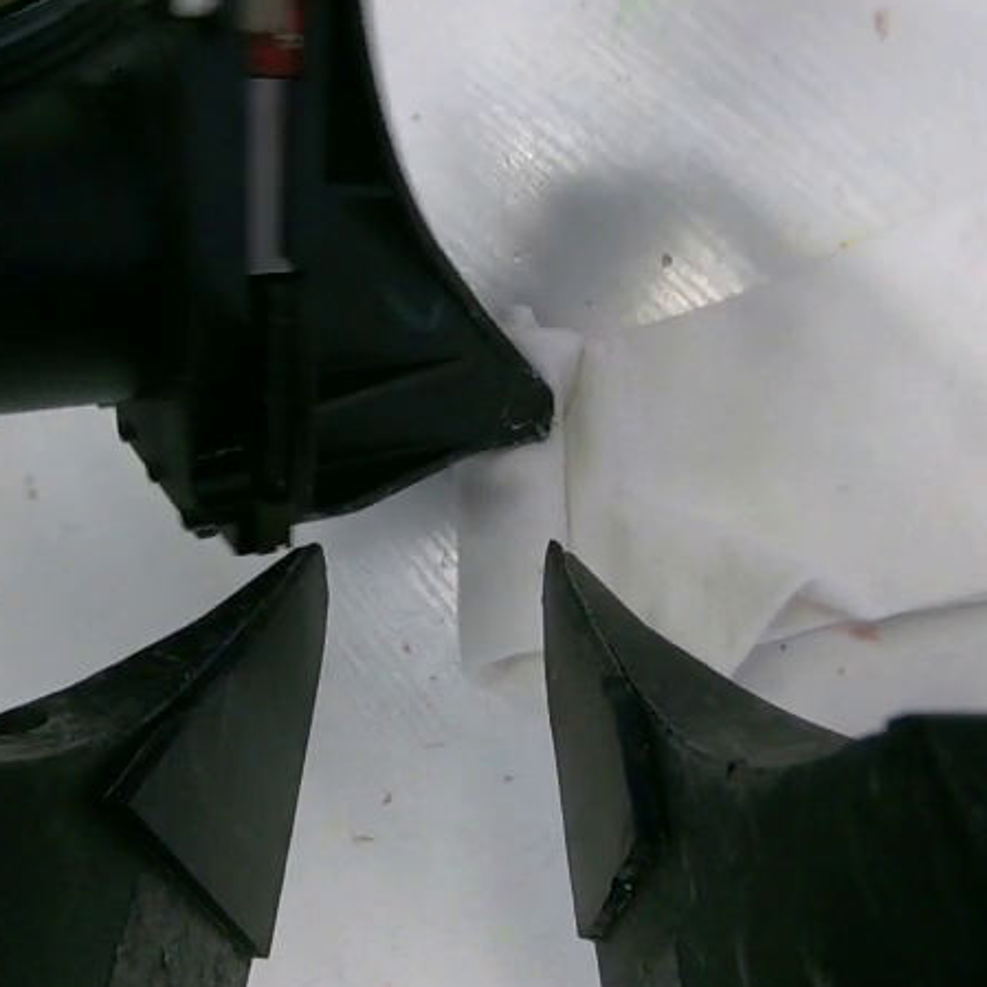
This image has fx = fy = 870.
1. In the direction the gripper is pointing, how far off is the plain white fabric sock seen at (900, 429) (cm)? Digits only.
5.3
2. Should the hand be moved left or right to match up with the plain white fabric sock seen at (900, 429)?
right
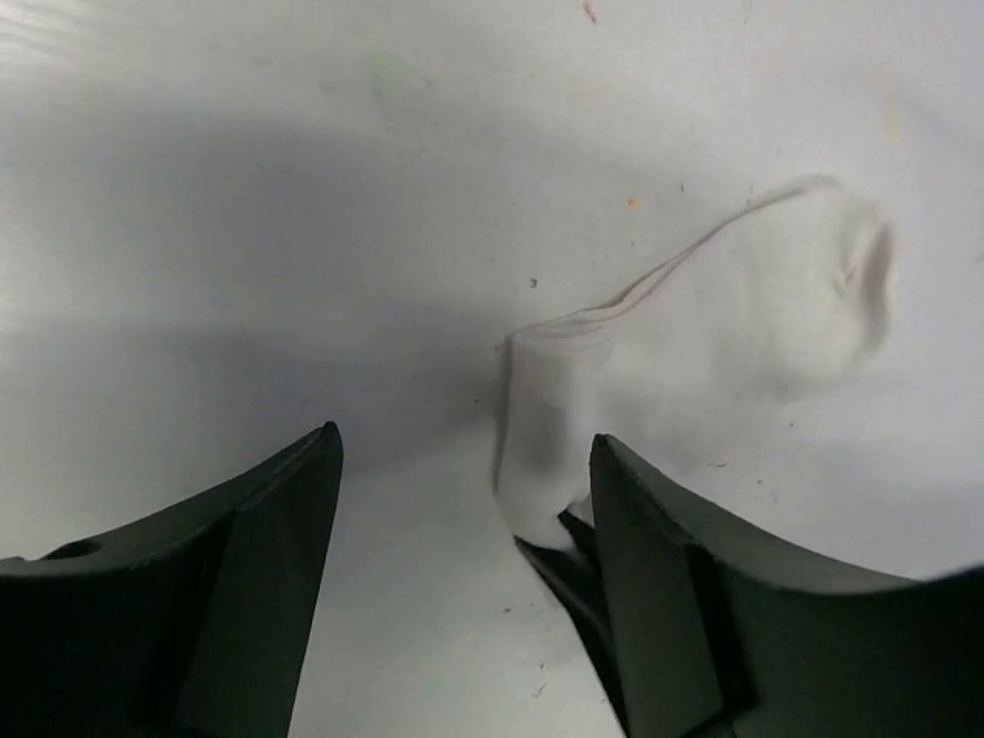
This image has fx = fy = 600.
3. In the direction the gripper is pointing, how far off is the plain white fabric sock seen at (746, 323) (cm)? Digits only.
9.0
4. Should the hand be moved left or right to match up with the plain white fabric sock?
right
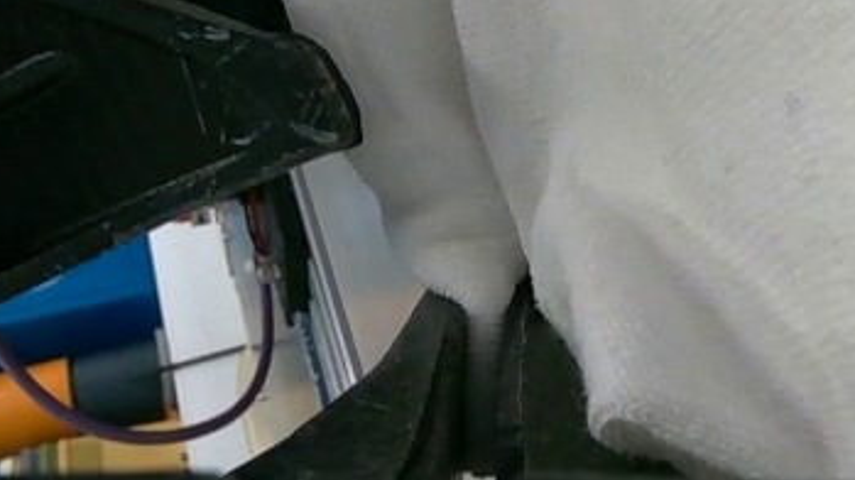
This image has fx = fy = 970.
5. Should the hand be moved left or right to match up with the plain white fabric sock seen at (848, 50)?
right
